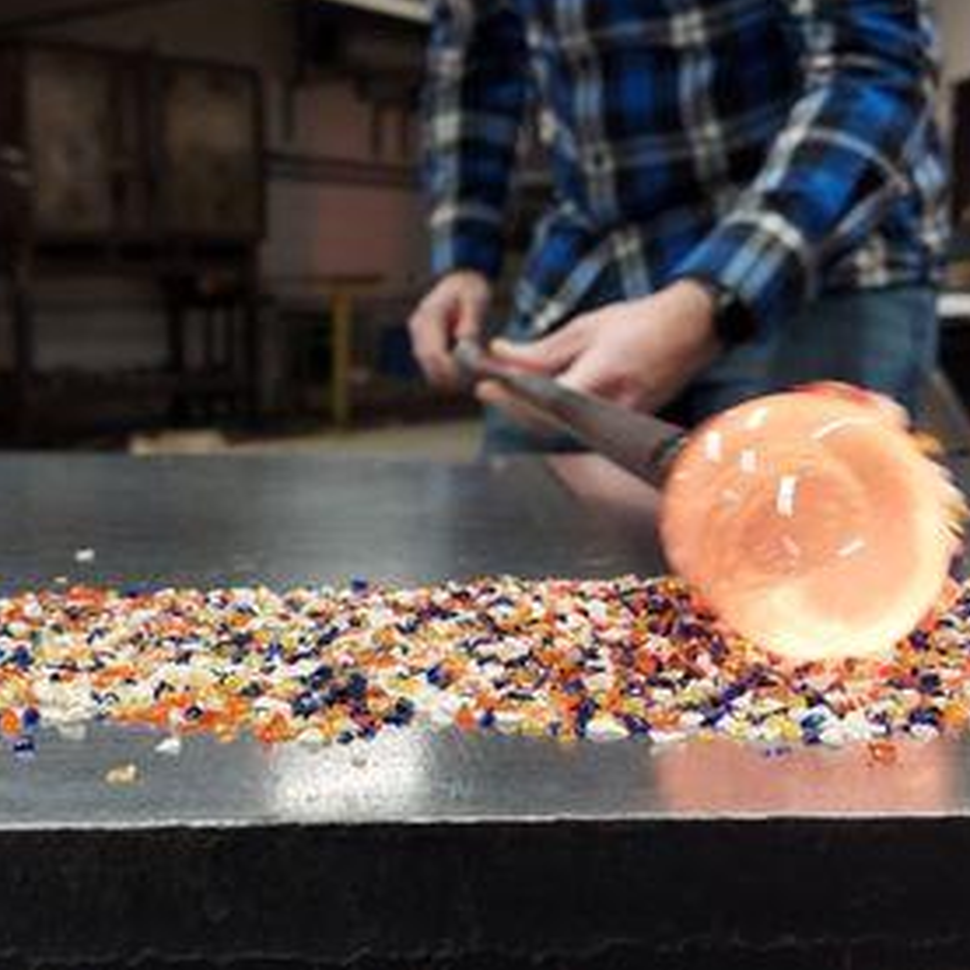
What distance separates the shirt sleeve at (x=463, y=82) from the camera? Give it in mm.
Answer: approx. 2002 mm
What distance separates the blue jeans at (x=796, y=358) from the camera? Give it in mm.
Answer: approx. 1690 mm
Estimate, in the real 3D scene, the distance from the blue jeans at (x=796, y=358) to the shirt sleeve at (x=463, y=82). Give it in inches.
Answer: approx. 19.5 in
